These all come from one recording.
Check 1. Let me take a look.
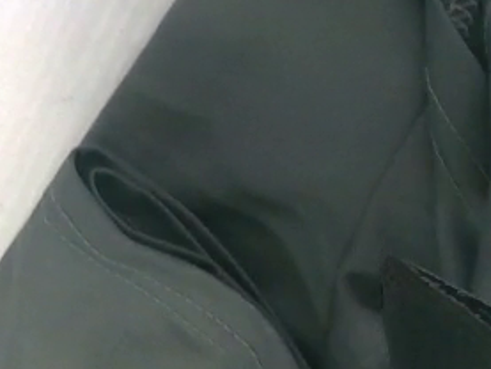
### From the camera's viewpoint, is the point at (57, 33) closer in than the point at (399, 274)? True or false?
false

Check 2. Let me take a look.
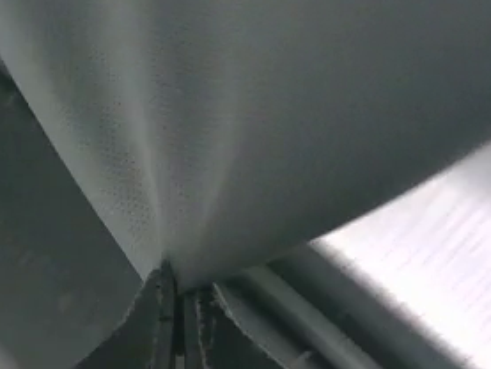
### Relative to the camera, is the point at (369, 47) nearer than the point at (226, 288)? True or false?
true

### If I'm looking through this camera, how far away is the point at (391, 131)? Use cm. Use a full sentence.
The camera is separated from the point at (391, 131) by 19.5 cm.

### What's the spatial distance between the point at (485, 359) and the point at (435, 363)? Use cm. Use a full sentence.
The estimated distance from the point at (435, 363) to the point at (485, 359) is 1.6 cm.

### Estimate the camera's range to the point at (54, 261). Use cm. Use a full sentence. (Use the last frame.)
The point at (54, 261) appears at a camera distance of 28.9 cm.

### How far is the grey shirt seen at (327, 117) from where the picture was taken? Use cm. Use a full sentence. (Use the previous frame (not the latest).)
The depth of the grey shirt seen at (327, 117) is 19.5 cm.

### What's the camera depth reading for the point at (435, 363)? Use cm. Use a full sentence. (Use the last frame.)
The point at (435, 363) has a depth from the camera of 22.2 cm.

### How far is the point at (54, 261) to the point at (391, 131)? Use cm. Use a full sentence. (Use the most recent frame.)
The direct distance between the point at (54, 261) and the point at (391, 131) works out to 15.8 cm.

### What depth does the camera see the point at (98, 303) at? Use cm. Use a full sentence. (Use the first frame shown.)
The distance between the lens and the point at (98, 303) is 21.2 cm.

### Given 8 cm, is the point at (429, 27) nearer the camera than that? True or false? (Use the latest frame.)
false

